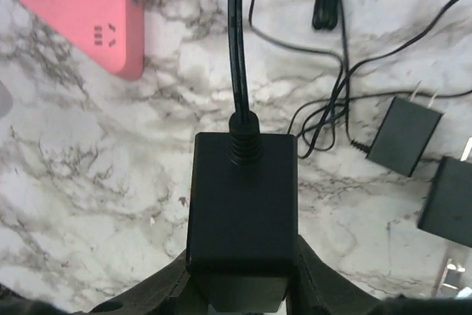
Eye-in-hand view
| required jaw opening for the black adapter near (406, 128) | 33 mm |
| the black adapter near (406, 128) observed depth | 229 mm |
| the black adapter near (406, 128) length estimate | 46 mm |
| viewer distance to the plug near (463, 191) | 201 mm |
